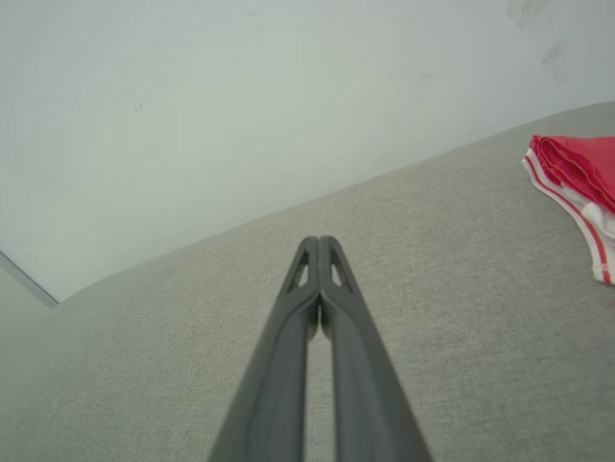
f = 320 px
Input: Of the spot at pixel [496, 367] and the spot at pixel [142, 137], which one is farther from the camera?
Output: the spot at pixel [142, 137]
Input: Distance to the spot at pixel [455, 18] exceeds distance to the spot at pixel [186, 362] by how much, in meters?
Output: 0.200 metres
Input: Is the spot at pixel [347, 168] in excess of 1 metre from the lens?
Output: no
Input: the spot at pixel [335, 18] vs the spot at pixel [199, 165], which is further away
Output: the spot at pixel [199, 165]
